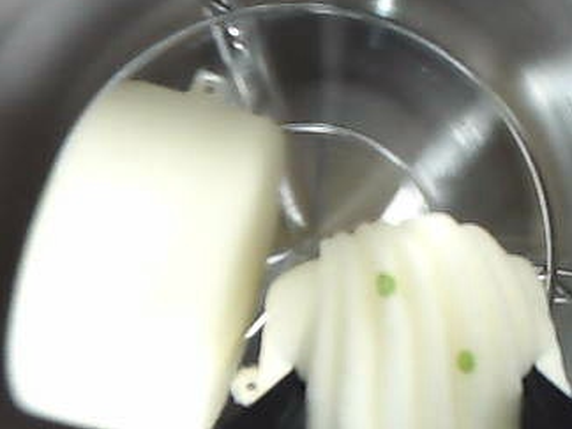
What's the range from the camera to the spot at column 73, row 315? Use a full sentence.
From the viewpoint of this photo, the spot at column 73, row 315 is 138mm away.
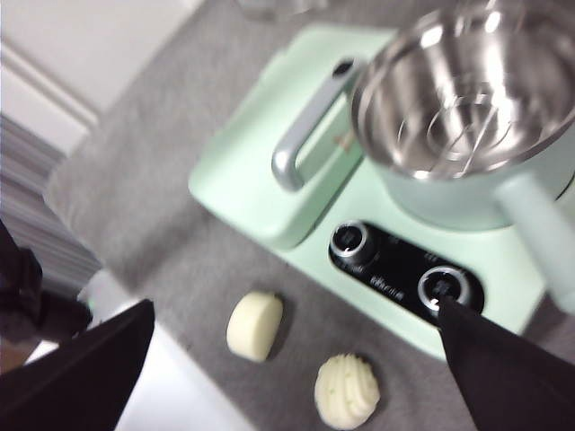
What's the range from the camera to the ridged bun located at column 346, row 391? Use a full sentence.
From the viewpoint of this photo, the ridged bun located at column 346, row 391 is 330mm away.
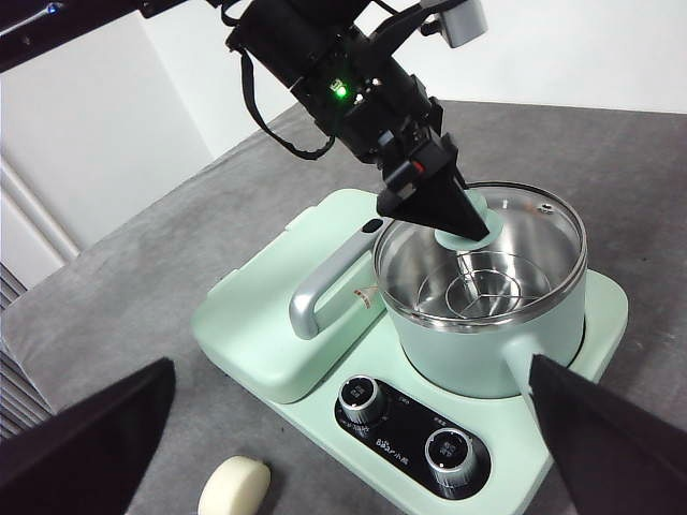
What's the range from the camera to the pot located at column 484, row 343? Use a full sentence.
From the viewpoint of this photo, the pot located at column 484, row 343 is 327mm away.
